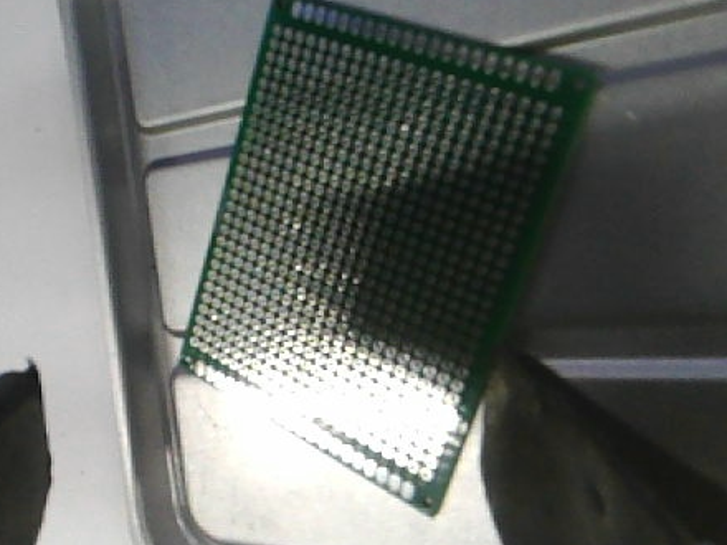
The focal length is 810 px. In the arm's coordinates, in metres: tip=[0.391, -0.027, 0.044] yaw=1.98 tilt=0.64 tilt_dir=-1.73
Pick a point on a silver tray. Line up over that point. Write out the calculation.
Silver tray: pixel (96, 154)
Where the gripper would land: (372, 371)
Error right in the picture ≈ -0.062 m
Error up in the picture ≈ 0.041 m
Picture right, in the arm's axes = (cos(yaw), sin(yaw)) = (cos(1.98), sin(1.98)) = (-0.398, 0.917)
Picture up, in the arm's axes = (-sin(yaw), cos(yaw)) = (-0.917, -0.398)
Move = error right × picture right + error up × picture up = -0.062 × (-0.398, 0.917) + 0.041 × (-0.917, -0.398) = (-0.013, -0.073) m
Goal = tip + move = (0.391, -0.027) + (-0.013, -0.073) = (0.378, -0.100) m
Distance to move = √((-0.013)² + (-0.073)²) = 0.074 m
Lined up before the move (within 0.02 m)? 0.074 ≥ 0.02, so no
